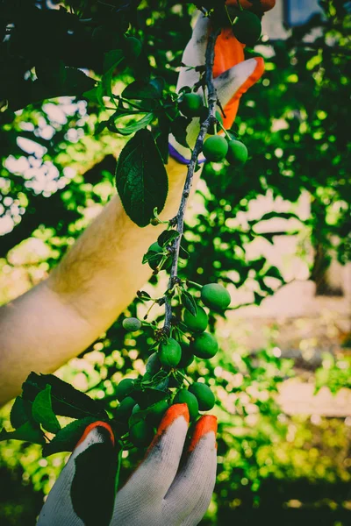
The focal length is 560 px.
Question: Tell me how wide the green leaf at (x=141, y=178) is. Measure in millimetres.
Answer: About 40 millimetres

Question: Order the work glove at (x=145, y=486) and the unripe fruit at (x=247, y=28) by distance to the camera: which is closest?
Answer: The work glove

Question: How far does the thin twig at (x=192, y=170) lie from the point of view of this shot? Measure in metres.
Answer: About 0.403 metres

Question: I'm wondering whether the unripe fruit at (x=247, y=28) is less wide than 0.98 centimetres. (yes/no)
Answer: No

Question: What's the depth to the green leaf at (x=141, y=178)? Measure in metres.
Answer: About 0.438 metres

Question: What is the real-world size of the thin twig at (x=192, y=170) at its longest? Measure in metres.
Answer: About 0.234 metres

